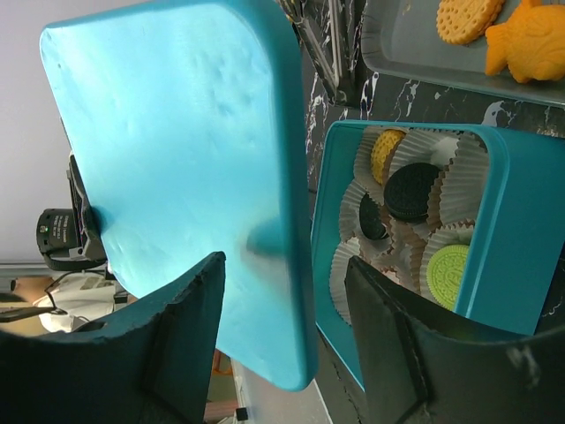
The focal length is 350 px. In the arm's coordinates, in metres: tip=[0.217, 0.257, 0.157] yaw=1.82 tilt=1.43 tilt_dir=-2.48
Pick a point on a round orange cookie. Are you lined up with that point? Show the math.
Round orange cookie: at (468, 18)
Spot straight below the gripper: (281, 260)
Error right in the picture ≈ 0.013 m
Error up in the picture ≈ 0.156 m
Picture right, in the arm's axes = (cos(yaw), sin(yaw)) = (cos(1.82), sin(1.82)) = (-0.247, 0.969)
Picture up, in the arm's axes = (-sin(yaw), cos(yaw)) = (-0.969, -0.247)
Move = error right · picture right + error up · picture up = 0.013 · (-0.247, 0.969) + 0.156 · (-0.969, -0.247) = (-0.154, -0.026) m
Goal = tip + move = (0.217, 0.257) + (-0.154, -0.026) = (0.063, 0.231) m
Distance to move = √((-0.154)² + (-0.026)²) = 0.156 m
Lined up (within 0.02 m)? 0.156 ≥ 0.02, so no
